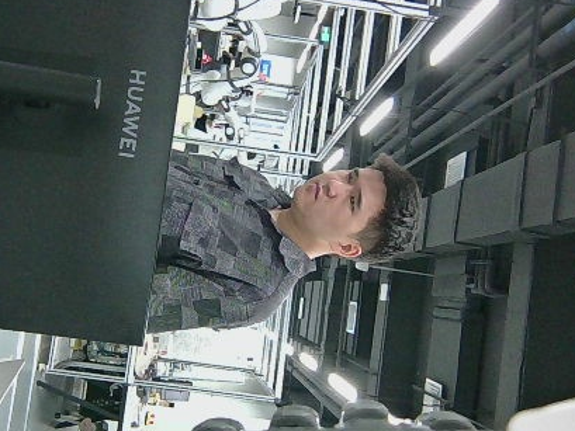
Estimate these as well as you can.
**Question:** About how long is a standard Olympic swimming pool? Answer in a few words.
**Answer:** 50 metres long

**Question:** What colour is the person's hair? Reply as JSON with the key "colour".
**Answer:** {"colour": "black"}

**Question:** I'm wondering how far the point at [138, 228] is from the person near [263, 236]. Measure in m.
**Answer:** 0.543

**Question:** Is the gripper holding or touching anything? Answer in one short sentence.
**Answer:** The gripper isn't seen holding or touching anything.

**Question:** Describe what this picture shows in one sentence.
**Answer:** The picture, turned on its side, shows a dark-haired person in a patterned dark shirt behind a black Huawei screen, in a brightly lit workspace with robot arms and metal frames in the background.

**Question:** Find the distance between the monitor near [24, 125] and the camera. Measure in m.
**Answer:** 0.765

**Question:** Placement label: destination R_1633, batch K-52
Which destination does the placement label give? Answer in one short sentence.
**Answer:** The label gives the destination as R_1633.

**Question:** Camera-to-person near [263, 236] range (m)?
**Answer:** 1.294

